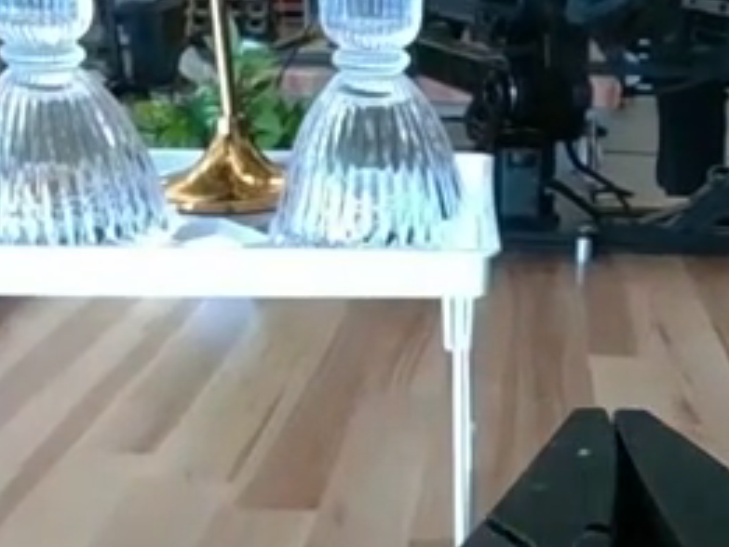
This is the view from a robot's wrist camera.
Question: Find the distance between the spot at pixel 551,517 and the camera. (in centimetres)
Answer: 7.4

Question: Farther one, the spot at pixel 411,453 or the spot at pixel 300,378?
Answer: spot at pixel 300,378

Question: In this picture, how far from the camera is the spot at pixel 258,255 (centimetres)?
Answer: 28.7

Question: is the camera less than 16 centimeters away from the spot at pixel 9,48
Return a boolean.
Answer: false

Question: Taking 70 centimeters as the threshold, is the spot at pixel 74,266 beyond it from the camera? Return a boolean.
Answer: false

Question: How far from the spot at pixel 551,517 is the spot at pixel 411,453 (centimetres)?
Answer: 39.3

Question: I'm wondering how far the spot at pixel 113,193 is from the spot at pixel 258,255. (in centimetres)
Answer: 5.6

